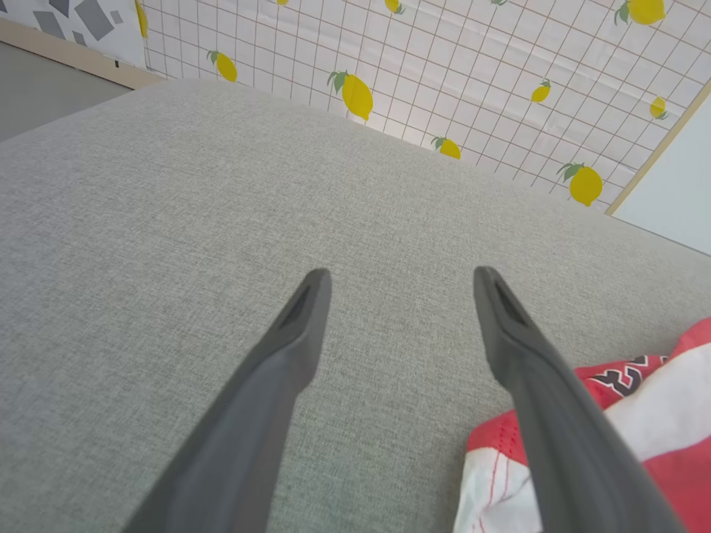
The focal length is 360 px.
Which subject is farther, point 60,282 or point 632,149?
point 632,149

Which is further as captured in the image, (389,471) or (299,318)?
(389,471)

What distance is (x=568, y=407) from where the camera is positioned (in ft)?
0.20

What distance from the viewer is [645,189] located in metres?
0.92

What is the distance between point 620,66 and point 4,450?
942 mm

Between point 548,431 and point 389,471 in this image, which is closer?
point 548,431

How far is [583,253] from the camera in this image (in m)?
0.29

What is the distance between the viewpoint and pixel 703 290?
0.29m

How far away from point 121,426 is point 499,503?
0.15m

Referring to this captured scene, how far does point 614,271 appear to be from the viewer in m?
0.28

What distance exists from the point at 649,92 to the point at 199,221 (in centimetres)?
87.0

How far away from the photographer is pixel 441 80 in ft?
2.50

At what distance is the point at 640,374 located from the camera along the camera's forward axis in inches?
6.39

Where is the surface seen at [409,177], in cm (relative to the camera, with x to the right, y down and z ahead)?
(4.8, -7.9, 31.2)

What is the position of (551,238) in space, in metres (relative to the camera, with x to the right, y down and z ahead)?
(0.165, -0.024, 0.289)

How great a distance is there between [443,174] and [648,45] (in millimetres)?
636

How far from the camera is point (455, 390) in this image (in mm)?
175

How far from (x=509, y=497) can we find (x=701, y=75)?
89.8 cm

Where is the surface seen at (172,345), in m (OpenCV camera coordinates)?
(-0.082, 0.035, 0.170)

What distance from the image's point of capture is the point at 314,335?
0.09m

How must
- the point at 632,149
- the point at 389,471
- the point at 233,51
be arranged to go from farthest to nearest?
the point at 233,51, the point at 632,149, the point at 389,471

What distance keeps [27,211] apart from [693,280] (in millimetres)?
509

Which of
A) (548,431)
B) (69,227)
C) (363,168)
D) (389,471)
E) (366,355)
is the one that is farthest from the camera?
(363,168)
